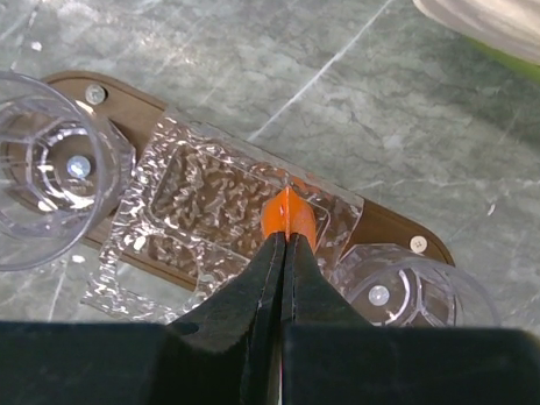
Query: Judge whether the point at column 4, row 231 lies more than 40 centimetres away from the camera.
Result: no
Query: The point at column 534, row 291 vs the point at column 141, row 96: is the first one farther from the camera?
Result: yes
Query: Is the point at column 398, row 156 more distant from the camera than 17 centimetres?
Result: yes
